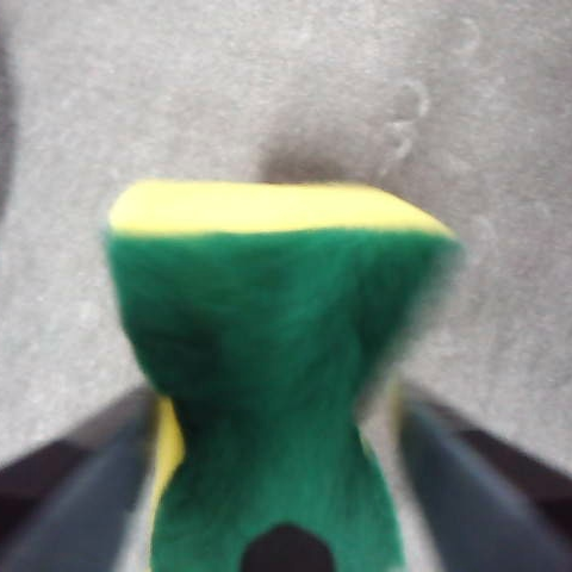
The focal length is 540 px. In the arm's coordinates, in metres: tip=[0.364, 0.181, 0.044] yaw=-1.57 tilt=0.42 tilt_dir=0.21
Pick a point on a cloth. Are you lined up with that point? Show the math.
Cloth: at (269, 381)
Going straight down, the gripper lands at: (278, 388)
Offset right in the picture ≈ -0.001 m
Offset up in the picture ≈ 0.002 m
Picture right, in the arm's axes = (cos(yaw), sin(yaw)) = (cos(-1.57), sin(-1.57)) = (0.001, -1.000)
Picture up, in the arm's axes = (-sin(yaw), cos(yaw)) = (1.000, 0.001)
Move = offset right · picture right + offset up · picture up = -0.001 · (0.001, -1.000) + 0.002 · (1.000, 0.001) = (0.002, 0.001) m
New position = tip + move = (0.364, 0.181) + (0.002, 0.001) = (0.366, 0.182) m
Length of the move = √(0.002² + 0.001²) = 0.002 m
Lined up (within 0.02 m)? 0.002 < 0.02, so yes
